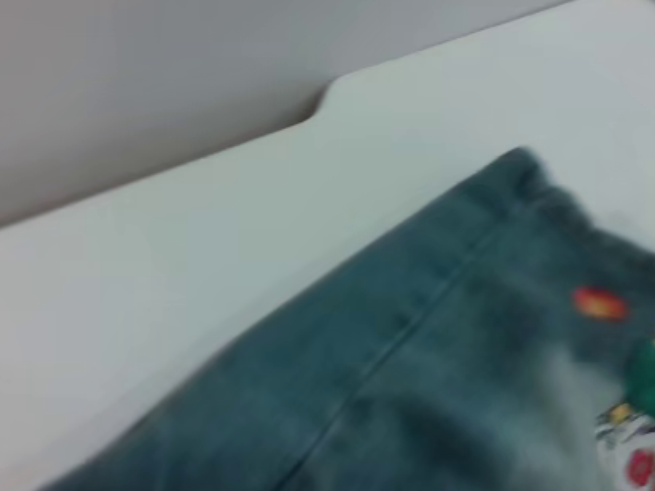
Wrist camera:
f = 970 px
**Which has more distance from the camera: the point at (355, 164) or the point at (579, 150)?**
point at (579, 150)

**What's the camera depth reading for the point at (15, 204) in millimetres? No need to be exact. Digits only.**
463

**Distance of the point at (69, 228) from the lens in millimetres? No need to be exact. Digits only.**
446

